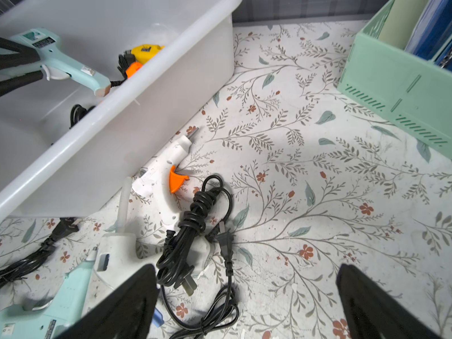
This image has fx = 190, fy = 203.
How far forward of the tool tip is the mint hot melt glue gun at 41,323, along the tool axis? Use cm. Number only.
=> 6.1
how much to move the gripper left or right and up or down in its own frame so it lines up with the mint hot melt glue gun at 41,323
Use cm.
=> 25.2 to the left; 17.1 down
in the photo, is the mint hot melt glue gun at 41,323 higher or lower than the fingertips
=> lower
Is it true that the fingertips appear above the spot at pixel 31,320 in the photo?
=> yes
